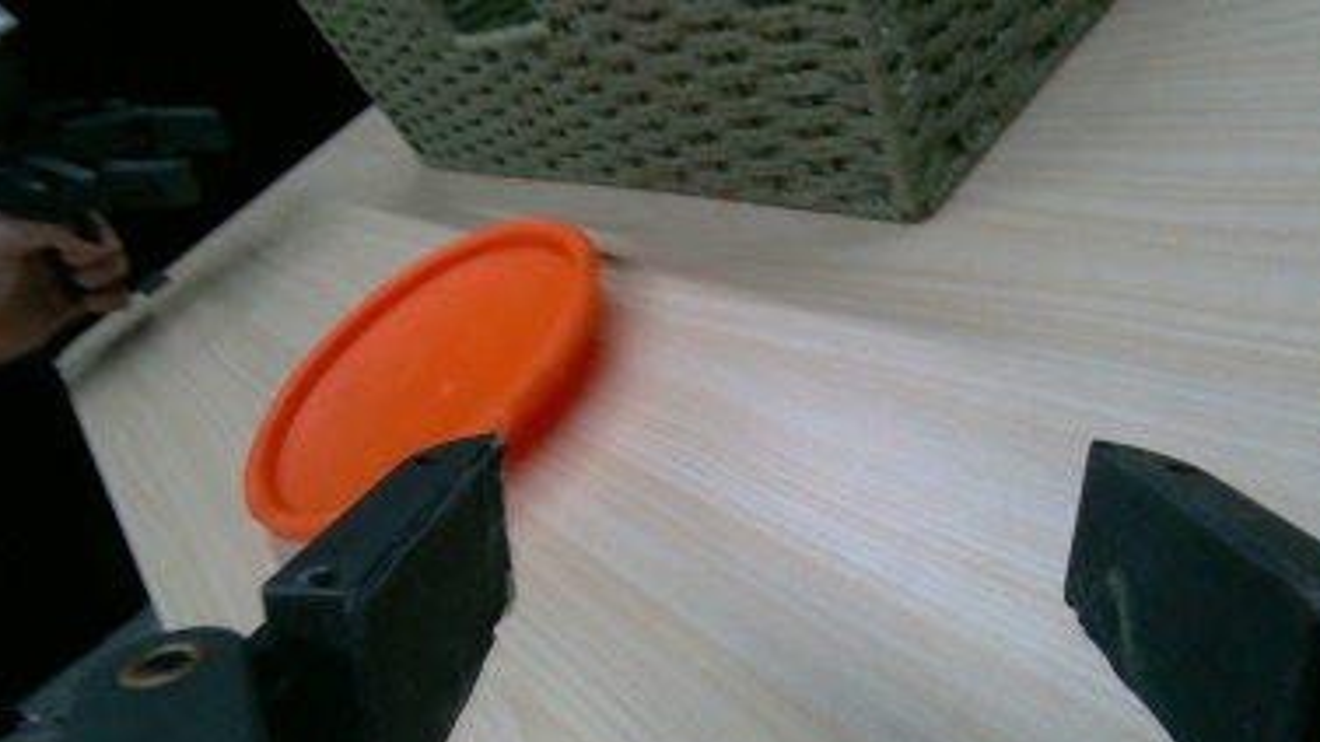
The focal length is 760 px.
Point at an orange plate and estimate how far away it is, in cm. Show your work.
Location: (439, 369)
Opposite edges: (245, 479), (597, 277)
Size in the image = √((597 - 245)² + (479 - 277)²) = 406 px
Actual size ≈ 14.8 cm
Depth = focal length × actual size / size in the image = 760 × 14.8 / 406 = 27.7 cm
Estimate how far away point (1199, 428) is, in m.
0.154
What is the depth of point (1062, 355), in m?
0.180
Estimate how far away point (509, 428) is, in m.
0.223
